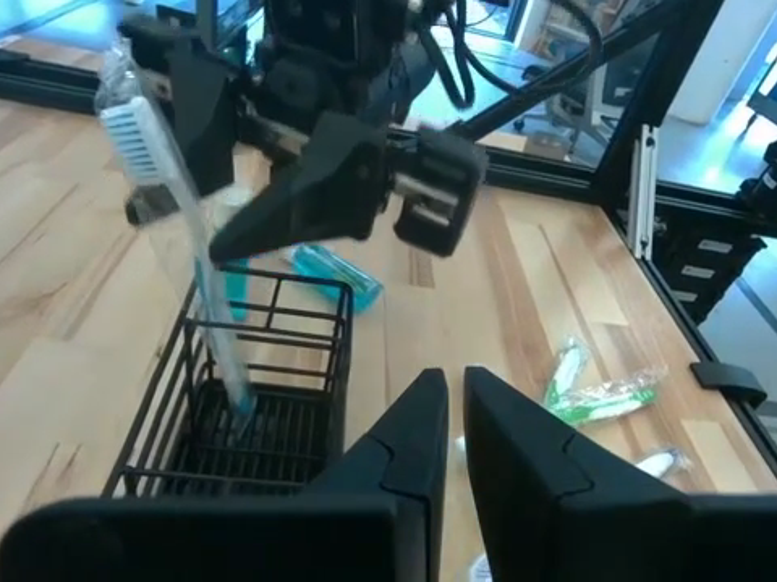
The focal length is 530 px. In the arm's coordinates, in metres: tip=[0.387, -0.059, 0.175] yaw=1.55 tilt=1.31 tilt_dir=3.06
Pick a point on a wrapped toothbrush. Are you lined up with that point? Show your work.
Wrapped toothbrush: at (188, 199)
Going straight down, the gripper lands: below the image
Error right in the image ≈ -0.089 m
Error up in the image ≈ 0.096 m
Image right, in the arm's axes = (cos(yaw), sin(yaw)) = (cos(1.55), sin(1.55)) = (0.021, 1.000)
Image up, in the arm's axes = (-sin(yaw), cos(yaw)) = (-1.000, 0.021)
Move = error right × image right + error up × image up = -0.089 × (0.021, 1.000) + 0.096 × (-1.000, 0.021) = (-0.098, -0.087) m
Goal = tip + move = (0.387, -0.059) + (-0.098, -0.087) = (0.289, -0.146) m
Length of the move = √((-0.098)² + (-0.087)²) = 0.131 m
Lined up (within 0.02 m)? 0.131 ≥ 0.02, so no
